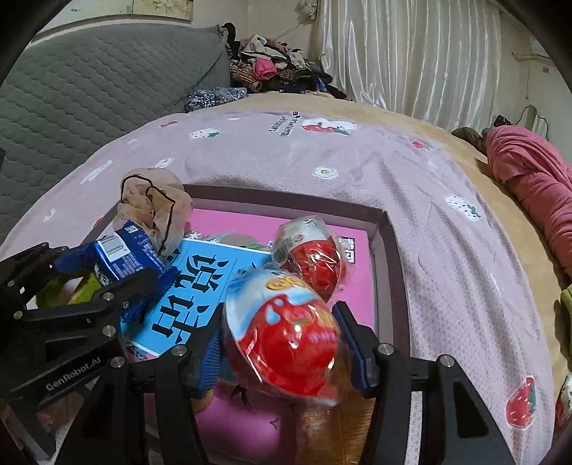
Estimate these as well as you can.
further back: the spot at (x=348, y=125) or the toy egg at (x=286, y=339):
the spot at (x=348, y=125)
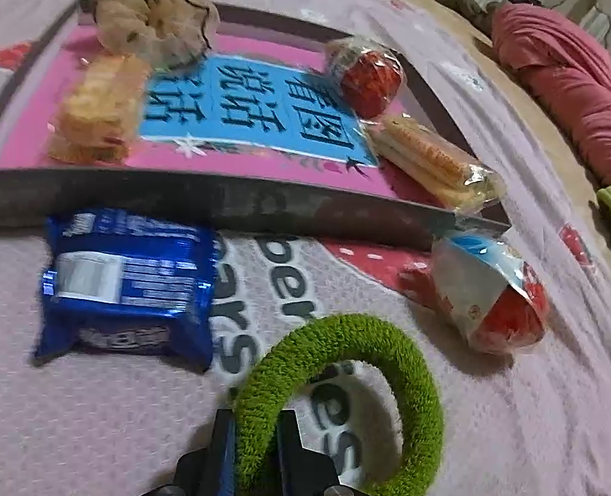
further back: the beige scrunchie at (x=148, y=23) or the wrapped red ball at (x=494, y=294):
the beige scrunchie
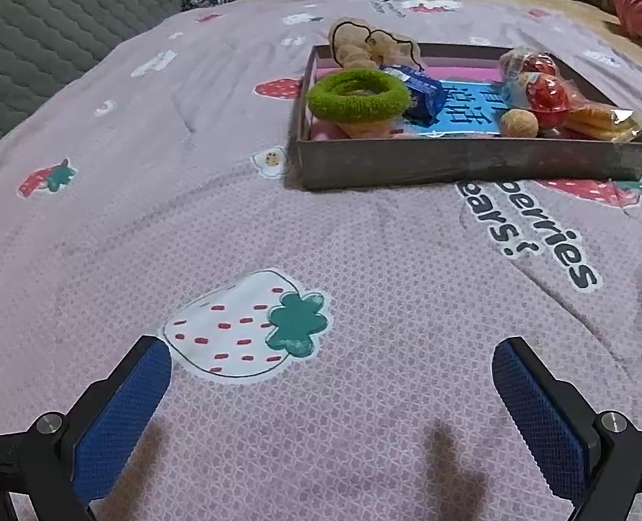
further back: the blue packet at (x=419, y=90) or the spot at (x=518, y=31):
the spot at (x=518, y=31)
